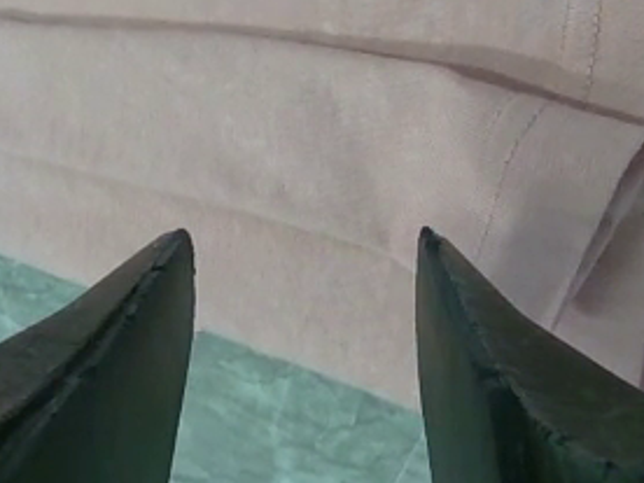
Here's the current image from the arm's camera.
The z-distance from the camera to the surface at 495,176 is 7.2 in.
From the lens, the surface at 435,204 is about 7.7 in away.
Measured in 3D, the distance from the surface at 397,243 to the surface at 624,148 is 2.3 in.
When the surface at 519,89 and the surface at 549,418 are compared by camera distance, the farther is the surface at 519,89.
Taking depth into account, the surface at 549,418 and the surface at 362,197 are 5.4 in apart.
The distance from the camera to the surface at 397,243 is 8.1 in.
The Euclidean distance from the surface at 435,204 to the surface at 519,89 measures 1.2 in.
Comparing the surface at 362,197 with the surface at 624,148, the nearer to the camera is the surface at 624,148.
